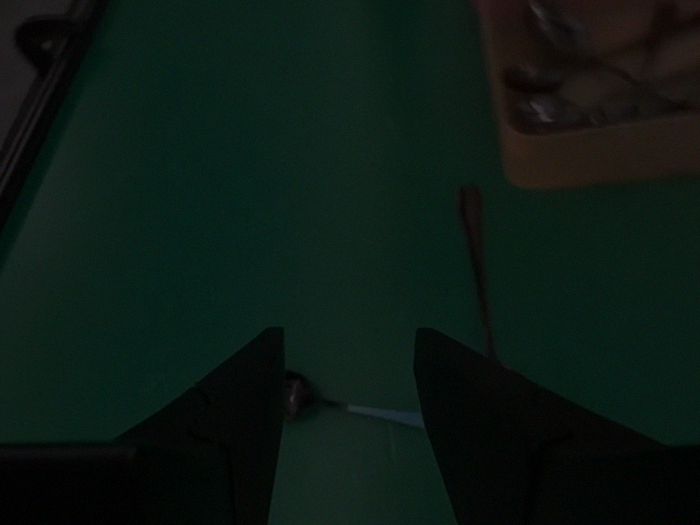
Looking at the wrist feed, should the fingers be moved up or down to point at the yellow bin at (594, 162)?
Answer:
Up.
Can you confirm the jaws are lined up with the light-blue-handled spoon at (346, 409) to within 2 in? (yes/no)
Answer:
No.
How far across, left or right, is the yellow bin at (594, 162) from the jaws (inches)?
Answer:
Right by 6.8 in.
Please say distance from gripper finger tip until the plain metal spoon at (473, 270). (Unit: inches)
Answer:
9.4 in.
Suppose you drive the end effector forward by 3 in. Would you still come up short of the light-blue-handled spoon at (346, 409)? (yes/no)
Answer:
Yes.
